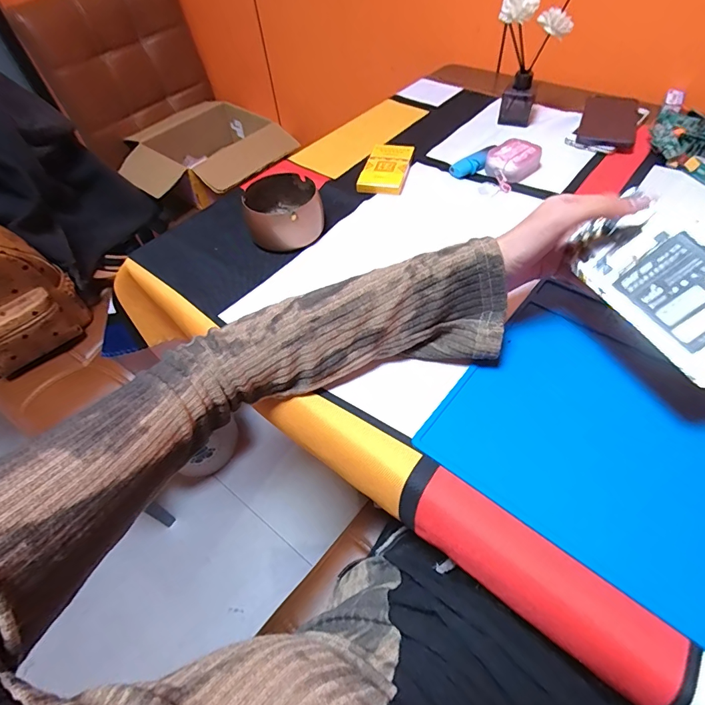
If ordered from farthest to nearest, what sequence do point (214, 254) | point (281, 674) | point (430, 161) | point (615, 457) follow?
point (430, 161)
point (214, 254)
point (615, 457)
point (281, 674)

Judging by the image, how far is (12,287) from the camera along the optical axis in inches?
27.80

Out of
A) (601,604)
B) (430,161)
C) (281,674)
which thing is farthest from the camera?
(430,161)

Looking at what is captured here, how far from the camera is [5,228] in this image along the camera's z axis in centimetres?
71.5

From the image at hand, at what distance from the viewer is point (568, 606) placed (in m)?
0.252

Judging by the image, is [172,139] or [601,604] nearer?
[601,604]

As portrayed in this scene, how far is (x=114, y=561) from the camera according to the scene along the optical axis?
39.47 inches

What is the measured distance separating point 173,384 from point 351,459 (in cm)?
14.5

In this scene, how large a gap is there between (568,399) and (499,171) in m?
0.317

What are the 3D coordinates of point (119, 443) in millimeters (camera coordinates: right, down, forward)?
(-136, 53, 242)

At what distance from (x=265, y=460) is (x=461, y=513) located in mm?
911

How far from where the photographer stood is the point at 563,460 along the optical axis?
0.320 metres

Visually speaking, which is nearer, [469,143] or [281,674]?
[281,674]

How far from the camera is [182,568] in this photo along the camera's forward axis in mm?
970

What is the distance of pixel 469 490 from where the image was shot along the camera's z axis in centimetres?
28.8

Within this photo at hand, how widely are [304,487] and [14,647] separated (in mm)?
941

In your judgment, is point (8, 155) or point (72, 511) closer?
point (72, 511)

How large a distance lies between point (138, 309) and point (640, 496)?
55.1 centimetres

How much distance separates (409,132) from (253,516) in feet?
2.925

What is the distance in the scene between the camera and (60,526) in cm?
20.2

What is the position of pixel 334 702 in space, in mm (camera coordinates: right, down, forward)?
(-9, 178, 212)

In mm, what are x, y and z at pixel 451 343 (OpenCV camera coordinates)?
(82, -7, 344)

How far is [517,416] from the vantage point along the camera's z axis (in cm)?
33.8
